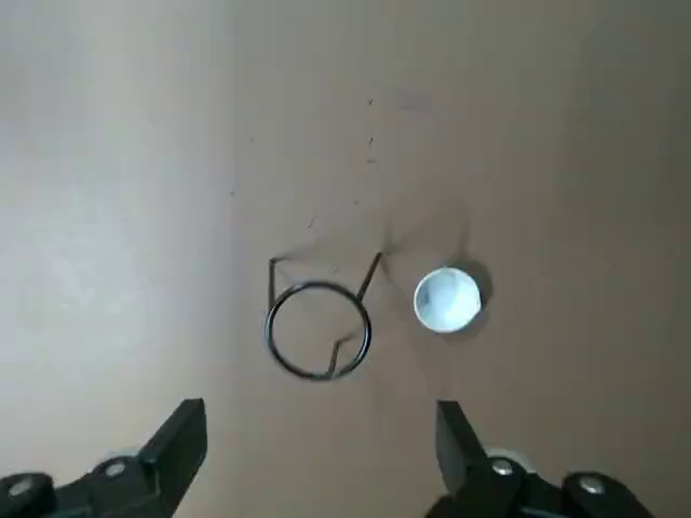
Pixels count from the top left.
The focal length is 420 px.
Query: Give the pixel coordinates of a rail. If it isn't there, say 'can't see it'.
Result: can't see it
Query: Find the distance between the tripod and the camera. Use centimeters. Leave out the unit. If it isn't there, say 'can't see it'.
Result: 44.8
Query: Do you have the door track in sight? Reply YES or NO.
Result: NO
Query: Checking: how far is the spot at pixel (646, 341) from the spot at pixel (43, 51) (centimeters)? Leave out the unit.
Result: 67.5
